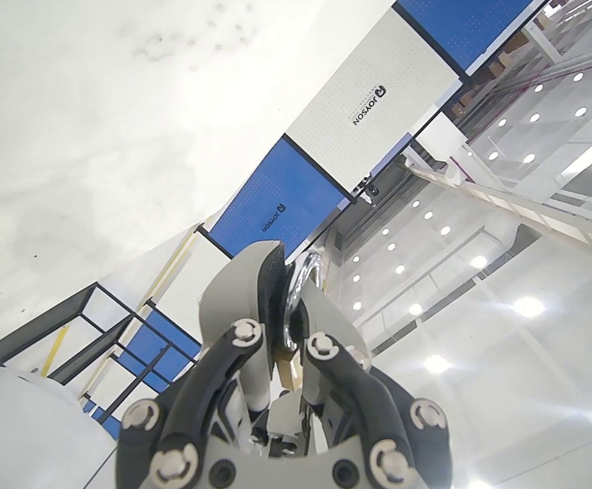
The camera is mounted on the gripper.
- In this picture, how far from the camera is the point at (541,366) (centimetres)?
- Around 671.6cm.
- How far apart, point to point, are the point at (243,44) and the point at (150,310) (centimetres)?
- My estimate is 495.3cm.
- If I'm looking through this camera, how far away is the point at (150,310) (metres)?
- It's roughly 4.465m from the lens.
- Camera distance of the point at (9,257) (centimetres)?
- It's roughly 18.7cm from the lens.
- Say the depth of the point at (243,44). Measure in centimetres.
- I'd say 22.4cm.
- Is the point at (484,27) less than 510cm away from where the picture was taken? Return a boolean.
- true
